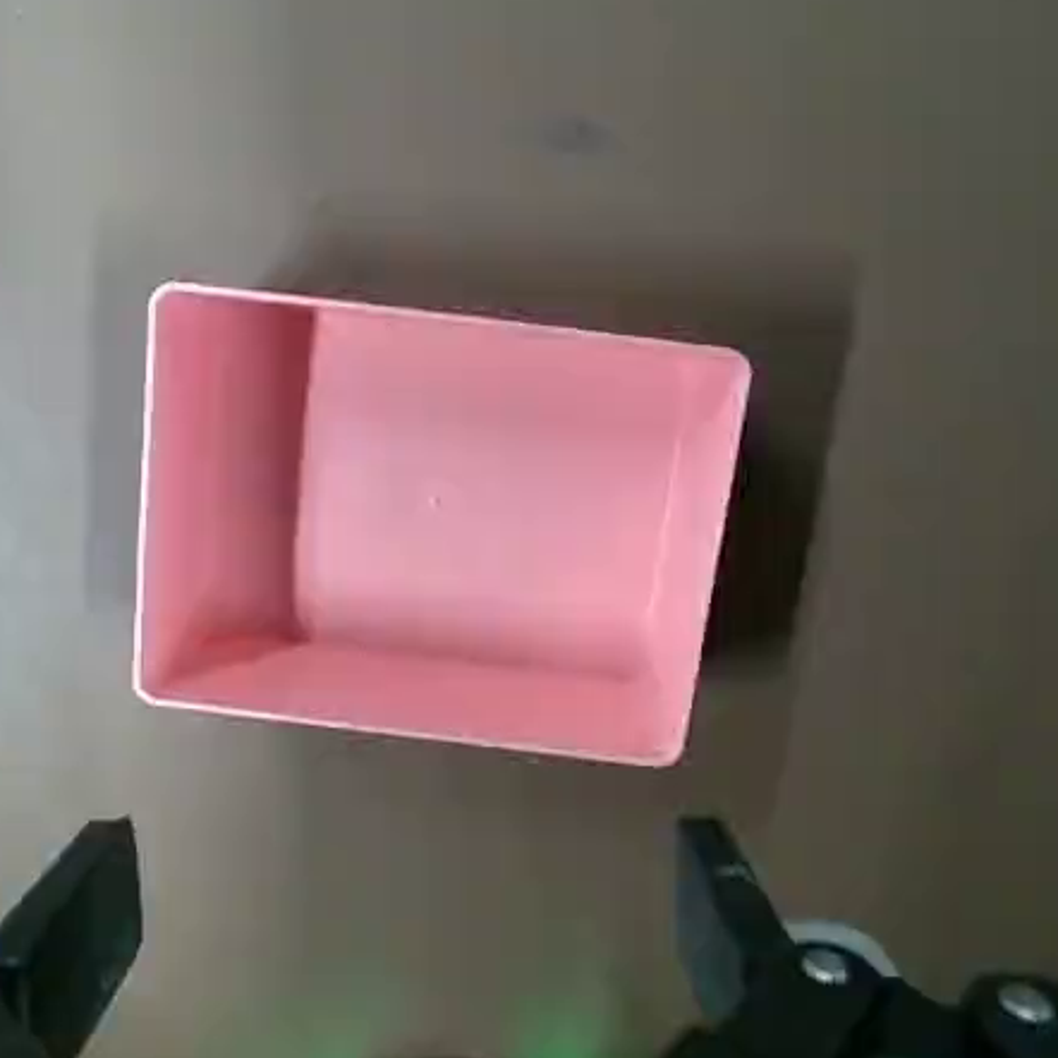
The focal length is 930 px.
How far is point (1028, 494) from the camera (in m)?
0.595
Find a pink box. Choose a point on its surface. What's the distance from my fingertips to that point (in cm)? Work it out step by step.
Where the fingertips would meet: at (414, 826), depth: about 15.6 cm
Pink box: at (439, 527), depth: about 61.1 cm
Ahead = object depth - fingertip depth = 61.1 - 15.6 = 45.5 cm
Right of the fingertips: about -0.9 cm
Down from the fingertips: about -3.8 cm
Straight-line distance = sqrt(ahead^2 + right^2 + down^2) = sqrt(45.5^2 + (-0.9)^2 + (-3.8)^2) = 45.7 cm
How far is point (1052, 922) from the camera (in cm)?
65.7
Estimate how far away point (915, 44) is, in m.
0.543
